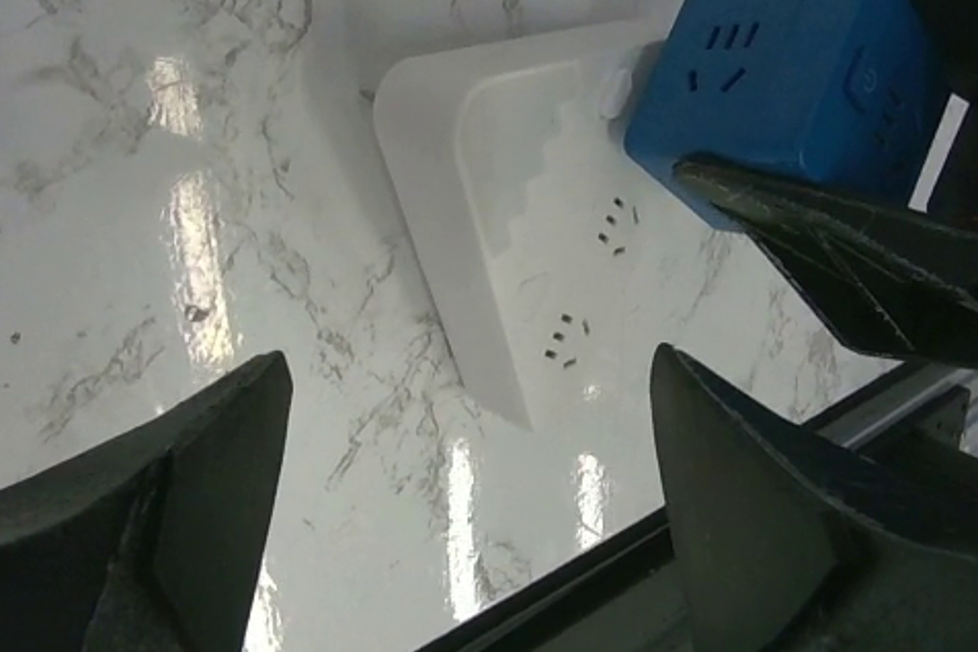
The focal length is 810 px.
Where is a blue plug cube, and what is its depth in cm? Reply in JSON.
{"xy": [802, 76], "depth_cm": 19.9}
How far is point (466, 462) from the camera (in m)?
0.304
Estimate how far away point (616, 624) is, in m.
0.393
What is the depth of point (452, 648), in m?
0.331
